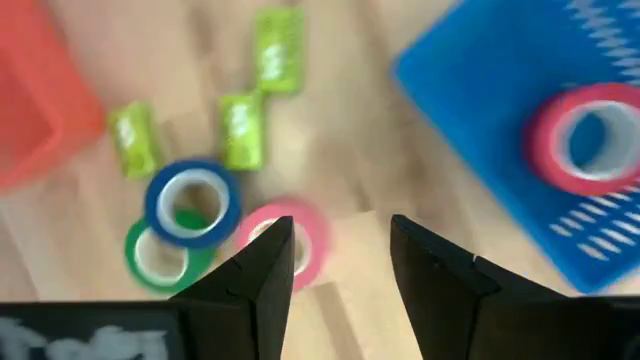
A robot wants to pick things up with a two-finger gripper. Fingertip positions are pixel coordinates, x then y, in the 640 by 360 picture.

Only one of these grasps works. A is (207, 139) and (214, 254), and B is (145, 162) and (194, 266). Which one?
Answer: A

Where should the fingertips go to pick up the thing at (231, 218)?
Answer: [[181, 144], [231, 252]]

